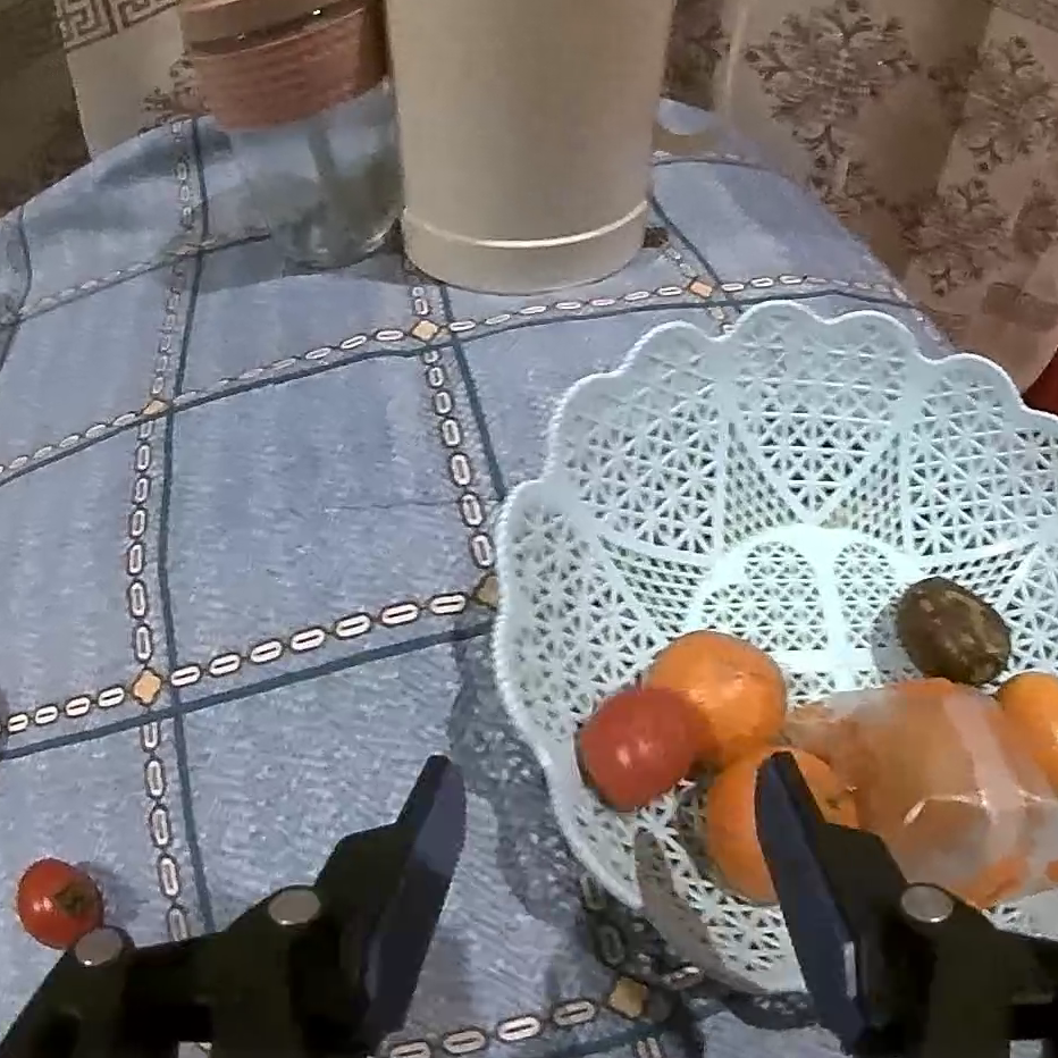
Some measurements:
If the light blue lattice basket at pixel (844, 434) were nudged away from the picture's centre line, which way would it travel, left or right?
right

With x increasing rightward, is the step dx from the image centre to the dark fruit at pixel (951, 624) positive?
yes

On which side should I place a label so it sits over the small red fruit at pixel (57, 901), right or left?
left

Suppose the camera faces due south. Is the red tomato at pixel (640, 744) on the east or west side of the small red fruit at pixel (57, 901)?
west

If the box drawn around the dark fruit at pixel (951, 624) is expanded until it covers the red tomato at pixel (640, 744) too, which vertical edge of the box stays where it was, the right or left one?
right

